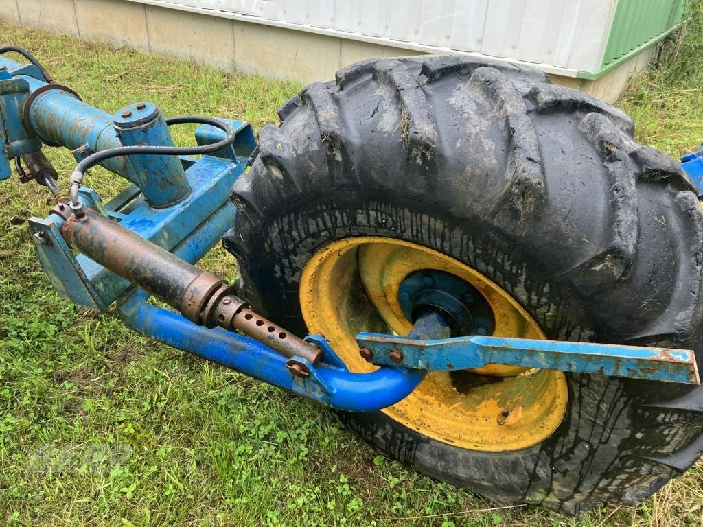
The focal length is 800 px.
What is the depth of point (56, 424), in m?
2.318
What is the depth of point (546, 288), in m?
1.607
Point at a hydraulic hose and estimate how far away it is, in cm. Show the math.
Position in the image: (152, 150)
Edges: (71, 176), (228, 126)
Apparent span = sqrt((228 - 71)**2 + (176 - 126)**2) = 165 px
Real span ~ 40.9 cm
Distance = focal length * real span / apparent span = 800 * 40.9 / 165 = 198.3 cm
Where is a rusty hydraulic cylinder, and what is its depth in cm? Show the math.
Position in the image: (177, 283)
Edges: (67, 221), (318, 360)
Apparent span = sqrt((318 - 67)**2 + (360 - 221)**2) = 287 px
Real span ~ 63.5 cm
Distance = focal length * real span / apparent span = 800 * 63.5 / 287 = 177.0 cm
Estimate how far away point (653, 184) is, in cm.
158.3
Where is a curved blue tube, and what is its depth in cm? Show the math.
Position in the image: (269, 361)
Edges: (119, 315), (404, 397)
Apparent span = sqrt((404 - 119)**2 + (397 - 315)**2) = 297 px
Real span ~ 69.9 cm
Distance = focal length * real span / apparent span = 800 * 69.9 / 297 = 188.3 cm
